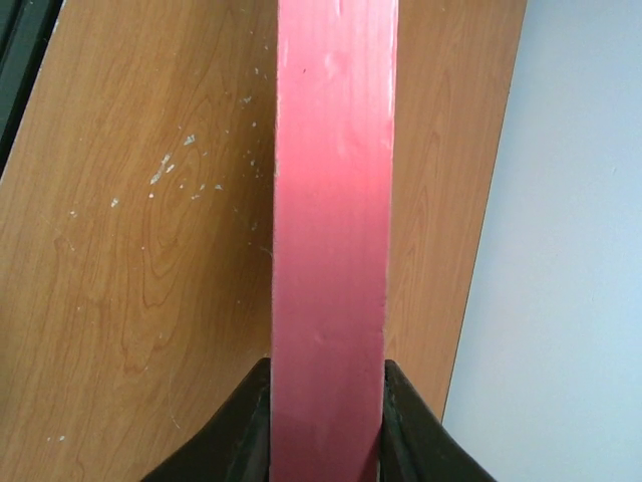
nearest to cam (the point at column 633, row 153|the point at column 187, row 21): point at column 187, row 21
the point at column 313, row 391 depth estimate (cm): 7.3
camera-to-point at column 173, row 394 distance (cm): 38.6
